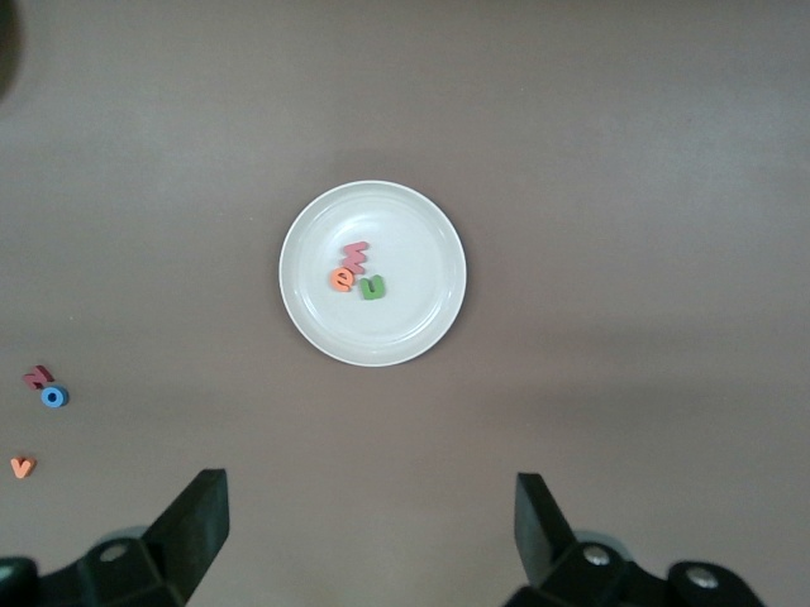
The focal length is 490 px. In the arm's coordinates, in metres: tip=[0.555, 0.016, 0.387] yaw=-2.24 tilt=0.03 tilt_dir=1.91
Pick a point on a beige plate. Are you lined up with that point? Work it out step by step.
Beige plate: at (418, 316)
Going straight down, the gripper lands at: (401, 309)
Error right in the picture ≈ 0.019 m
Error up in the picture ≈ -0.008 m
Picture right, in the arm's axes = (cos(yaw), sin(yaw)) = (cos(-2.24), sin(-2.24)) = (-0.620, -0.784)
Picture up, in the arm's axes = (-sin(yaw), cos(yaw)) = (0.784, -0.620)
Move = error right · picture right + error up · picture up = 0.019 · (-0.620, -0.784) + (-0.008) · (0.784, -0.620) = (-0.018, -0.010) m
New position = tip + move = (0.555, 0.016) + (-0.018, -0.010) = (0.537, 0.006) m
Length of the move = √((-0.018)² + (-0.010)²) = 0.021 m
Lined up (within 0.02 m)? 0.021 ≥ 0.02, so no
